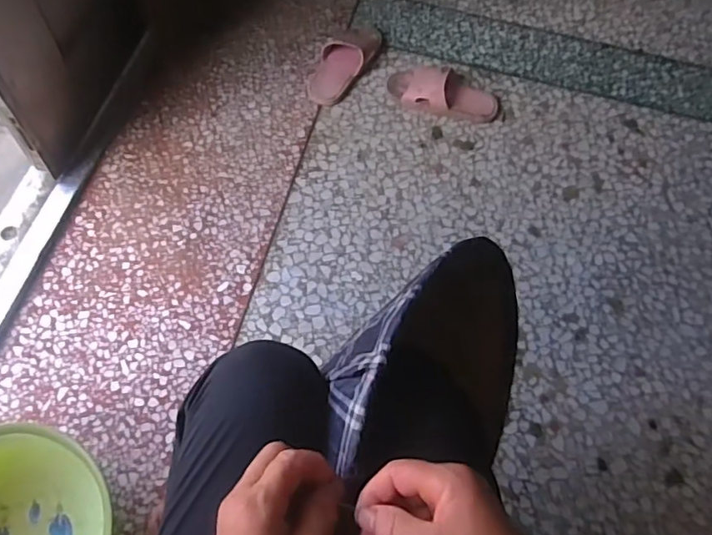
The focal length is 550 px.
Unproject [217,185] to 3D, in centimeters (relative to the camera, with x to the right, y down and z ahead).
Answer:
(-24.6, -14.5, 95.4)

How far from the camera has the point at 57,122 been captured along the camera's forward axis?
87.3 centimetres

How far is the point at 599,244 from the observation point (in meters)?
0.986

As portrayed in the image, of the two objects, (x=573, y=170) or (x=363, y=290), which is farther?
(x=573, y=170)

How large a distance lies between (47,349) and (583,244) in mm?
896

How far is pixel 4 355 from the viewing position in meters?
0.790

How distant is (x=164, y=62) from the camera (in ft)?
3.554

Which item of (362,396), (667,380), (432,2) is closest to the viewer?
(362,396)

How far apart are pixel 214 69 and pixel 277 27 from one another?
169 mm

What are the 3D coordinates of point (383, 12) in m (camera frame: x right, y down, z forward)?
(0.056, -0.541, 1.163)

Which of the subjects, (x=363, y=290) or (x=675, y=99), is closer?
(x=363, y=290)

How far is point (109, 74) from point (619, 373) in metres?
1.027

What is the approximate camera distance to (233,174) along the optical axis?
966 mm

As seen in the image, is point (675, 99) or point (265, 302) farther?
point (675, 99)

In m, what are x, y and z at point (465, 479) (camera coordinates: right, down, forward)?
(0.065, 0.126, 0.335)

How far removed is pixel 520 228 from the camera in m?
0.984

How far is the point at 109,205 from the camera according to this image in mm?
913

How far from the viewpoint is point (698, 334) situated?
0.929 meters

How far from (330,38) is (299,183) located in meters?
0.345

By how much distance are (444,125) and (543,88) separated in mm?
230

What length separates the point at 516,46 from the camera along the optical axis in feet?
3.797

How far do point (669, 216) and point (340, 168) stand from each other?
59.1cm

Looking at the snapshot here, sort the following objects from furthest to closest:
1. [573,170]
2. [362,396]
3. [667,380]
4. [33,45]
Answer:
[573,170] → [667,380] → [33,45] → [362,396]
